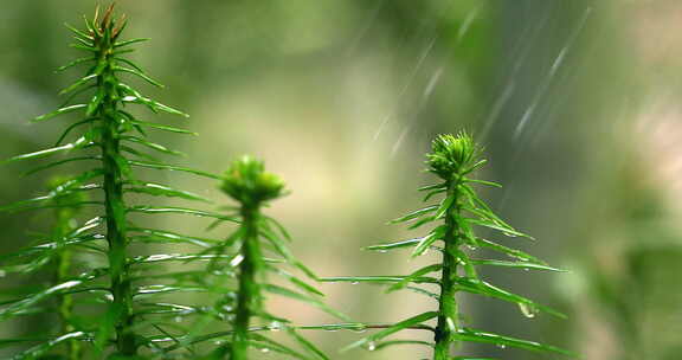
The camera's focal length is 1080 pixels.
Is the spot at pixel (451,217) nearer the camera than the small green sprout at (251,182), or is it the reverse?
The small green sprout at (251,182)
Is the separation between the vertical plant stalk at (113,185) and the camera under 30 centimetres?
Yes
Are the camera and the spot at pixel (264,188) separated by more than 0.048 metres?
Yes
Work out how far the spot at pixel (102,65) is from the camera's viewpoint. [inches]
Approx. 5.2 inches
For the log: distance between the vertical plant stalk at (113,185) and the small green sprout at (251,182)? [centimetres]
Approx. 2.6 centimetres
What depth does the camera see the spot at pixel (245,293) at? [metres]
Approx. 0.117 metres
